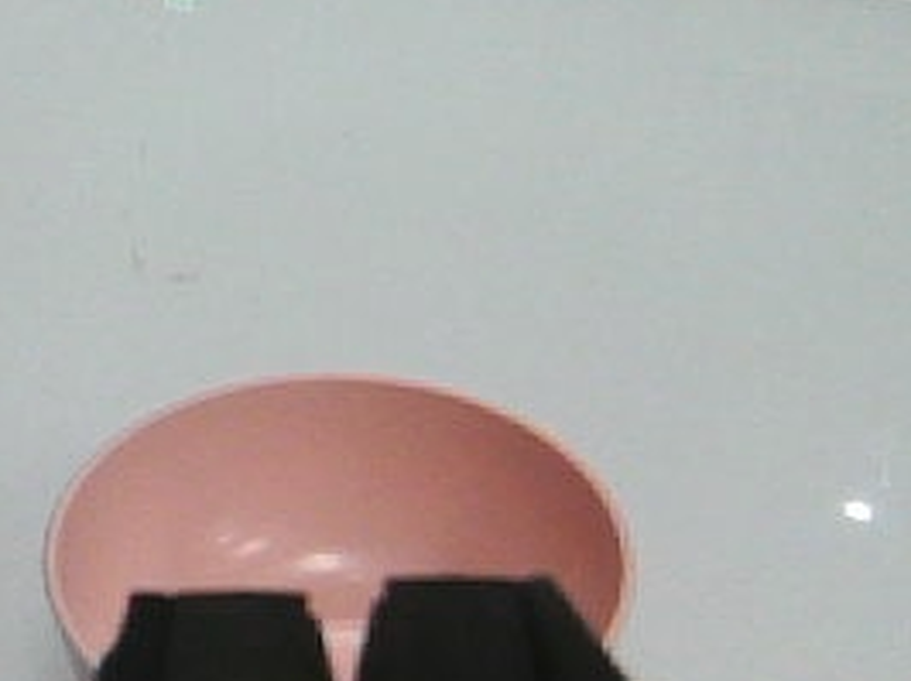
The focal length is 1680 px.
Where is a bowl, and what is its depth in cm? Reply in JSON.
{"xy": [320, 487], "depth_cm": 44.1}
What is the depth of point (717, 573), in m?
0.467
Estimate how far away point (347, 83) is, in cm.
75.5
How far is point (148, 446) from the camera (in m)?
0.420
